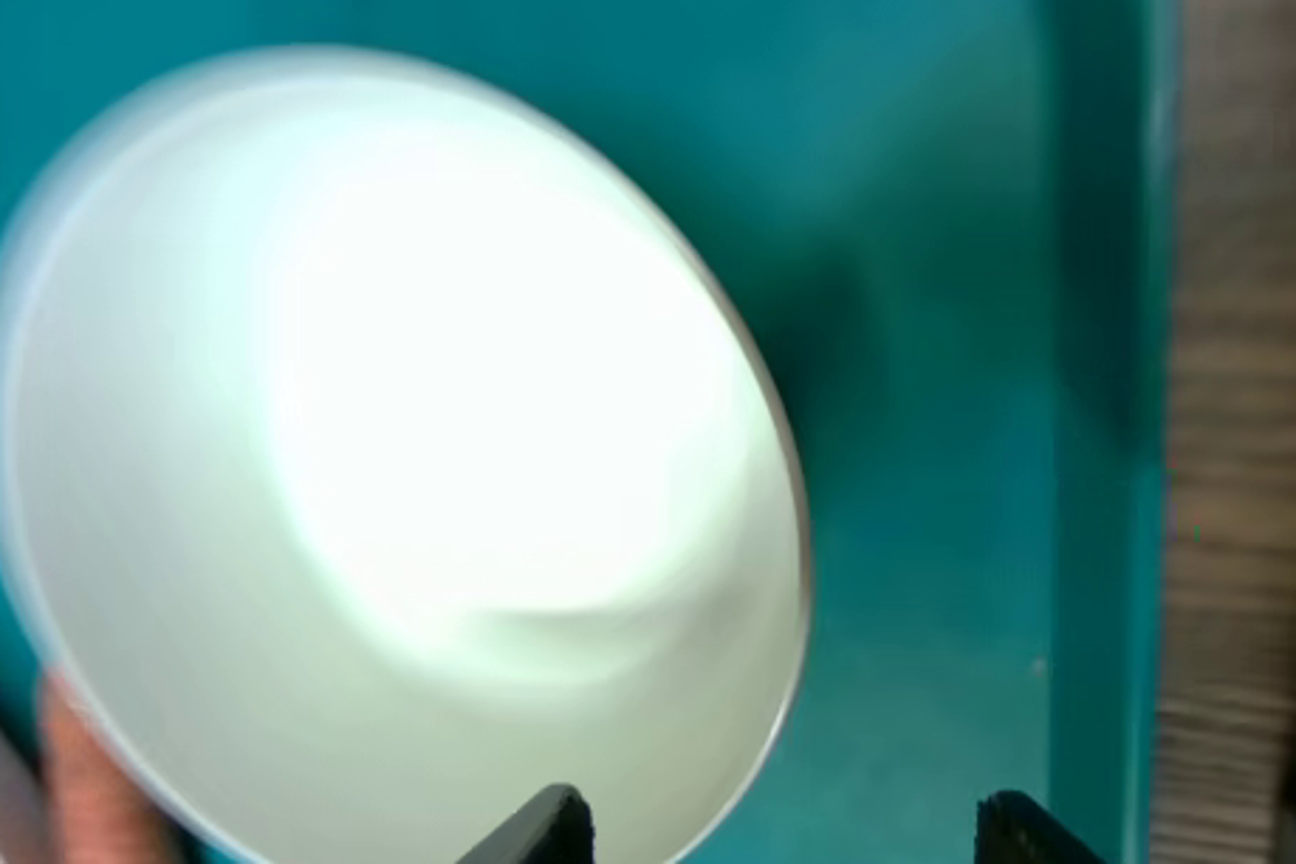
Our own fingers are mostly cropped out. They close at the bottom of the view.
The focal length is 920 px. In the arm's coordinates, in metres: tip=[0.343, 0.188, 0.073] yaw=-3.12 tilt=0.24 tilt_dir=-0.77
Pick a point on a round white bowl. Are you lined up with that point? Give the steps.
Round white bowl: at (382, 447)
Where the gripper would land: (854, 586)
Error right in the picture ≈ -0.084 m
Error up in the picture ≈ 0.026 m
Picture right, in the arm's axes = (cos(yaw), sin(yaw)) = (cos(-3.12), sin(-3.12)) = (-1.000, -0.022)
Picture up, in the arm's axes = (-sin(yaw), cos(yaw)) = (0.022, -1.000)
Move = error right × picture right + error up × picture up = -0.084 × (-1.000, -0.022) + 0.026 × (0.022, -1.000) = (0.085, -0.024) m
Target = tip + move = (0.343, 0.188) + (0.085, -0.024) = (0.428, 0.164) m
Distance to move = √(0.085² + (-0.024)²) = 0.088 m
Lined up (within 0.02 m)? 0.088 ≥ 0.02, so no
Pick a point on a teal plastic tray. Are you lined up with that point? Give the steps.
Teal plastic tray: at (896, 153)
Where the gripper would land: (854, 586)
Error right in the picture ≈ 0.005 m
Error up in the picture ≈ 0.076 m
Picture right, in the arm's axes = (cos(yaw), sin(yaw)) = (cos(-3.12), sin(-3.12)) = (-1.000, -0.022)
Picture up, in the arm's axes = (-sin(yaw), cos(yaw)) = (0.022, -1.000)
Move = error right × picture right + error up × picture up = 0.005 × (-1.000, -0.022) + 0.076 × (0.022, -1.000) = (-0.003, -0.076) m
Target = tip + move = (0.343, 0.188) + (-0.003, -0.076) = (0.340, 0.112) m
Distance to move = √((-0.003)² + (-0.076)²) = 0.076 m
Lined up (within 0.02 m)? 0.076 ≥ 0.02, so no
